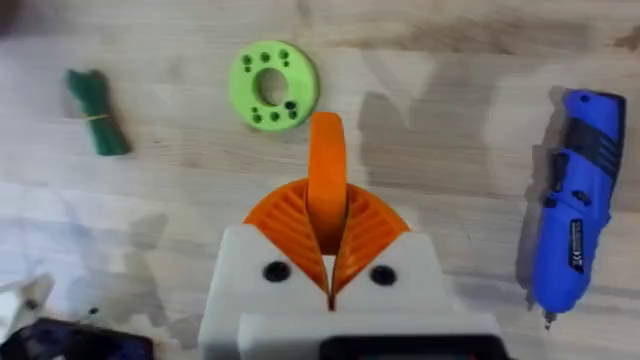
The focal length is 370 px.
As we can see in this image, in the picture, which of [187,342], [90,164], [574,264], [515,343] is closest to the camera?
[574,264]

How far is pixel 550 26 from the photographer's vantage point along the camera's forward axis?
1.063 ft

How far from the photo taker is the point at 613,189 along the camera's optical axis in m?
0.32

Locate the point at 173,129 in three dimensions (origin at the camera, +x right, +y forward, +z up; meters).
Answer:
(-0.171, 0.413, 0.051)

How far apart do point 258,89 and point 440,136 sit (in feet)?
0.62

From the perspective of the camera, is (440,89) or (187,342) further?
(187,342)

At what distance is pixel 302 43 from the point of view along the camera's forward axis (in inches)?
14.37

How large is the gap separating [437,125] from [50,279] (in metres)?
0.38

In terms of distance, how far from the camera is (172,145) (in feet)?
1.37

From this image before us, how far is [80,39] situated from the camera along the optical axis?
405mm

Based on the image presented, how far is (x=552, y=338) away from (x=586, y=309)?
0.153ft

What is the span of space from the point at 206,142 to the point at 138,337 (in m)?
0.29

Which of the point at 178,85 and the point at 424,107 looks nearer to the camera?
the point at 424,107

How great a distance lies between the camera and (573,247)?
1.059ft

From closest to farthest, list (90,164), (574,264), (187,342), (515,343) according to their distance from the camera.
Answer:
(574,264)
(515,343)
(90,164)
(187,342)

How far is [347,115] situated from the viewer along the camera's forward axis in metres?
0.38

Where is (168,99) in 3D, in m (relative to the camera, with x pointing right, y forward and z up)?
(-0.173, 0.405, 0.084)

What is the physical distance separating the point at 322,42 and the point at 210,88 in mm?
131

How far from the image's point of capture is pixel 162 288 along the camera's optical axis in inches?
18.54

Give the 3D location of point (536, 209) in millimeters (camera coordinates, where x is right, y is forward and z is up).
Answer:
(211, 363, -35)

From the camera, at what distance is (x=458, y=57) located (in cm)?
34.3

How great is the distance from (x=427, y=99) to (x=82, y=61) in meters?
0.38
